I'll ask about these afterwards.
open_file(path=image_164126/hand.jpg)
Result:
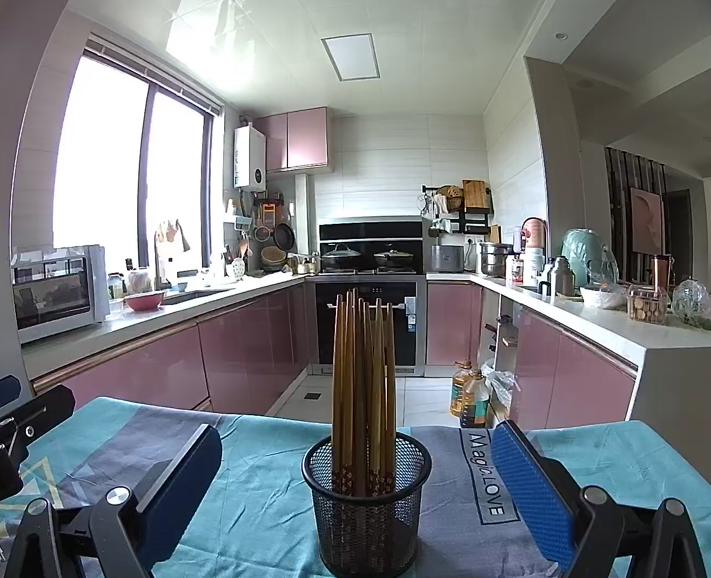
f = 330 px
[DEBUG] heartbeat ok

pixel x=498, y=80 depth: 1.91 meters
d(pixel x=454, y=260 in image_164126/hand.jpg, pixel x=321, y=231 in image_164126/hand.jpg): 1.15 meters
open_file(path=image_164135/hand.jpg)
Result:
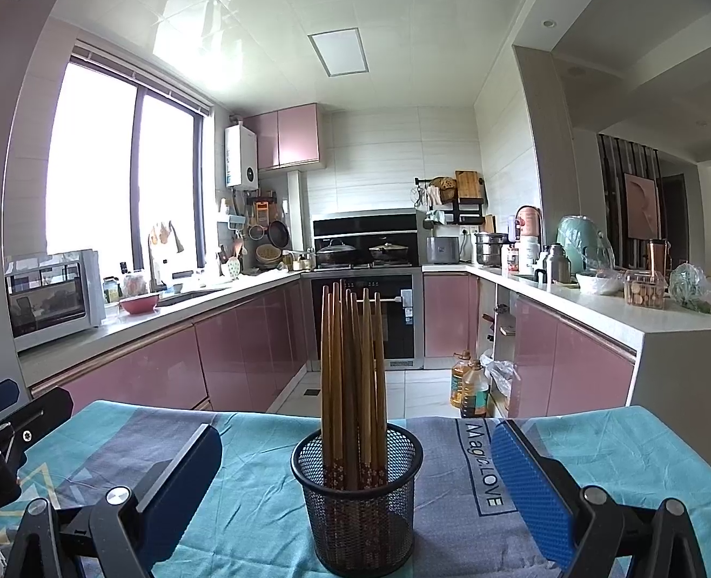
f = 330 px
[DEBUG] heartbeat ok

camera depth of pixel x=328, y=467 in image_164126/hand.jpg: 0.22 meters
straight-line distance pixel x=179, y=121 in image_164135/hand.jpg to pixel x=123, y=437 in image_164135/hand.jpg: 2.35 meters
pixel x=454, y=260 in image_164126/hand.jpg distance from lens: 2.40 meters
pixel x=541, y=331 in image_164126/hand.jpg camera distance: 1.02 meters
